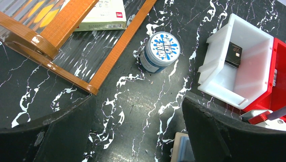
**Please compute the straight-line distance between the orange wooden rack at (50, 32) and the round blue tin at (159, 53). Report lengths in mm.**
175

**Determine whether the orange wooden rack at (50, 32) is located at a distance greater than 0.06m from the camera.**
yes

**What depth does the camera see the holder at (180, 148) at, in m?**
0.307

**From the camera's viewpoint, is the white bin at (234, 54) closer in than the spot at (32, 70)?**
no

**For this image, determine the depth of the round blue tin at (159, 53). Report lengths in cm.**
26.8

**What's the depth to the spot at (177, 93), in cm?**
33.6

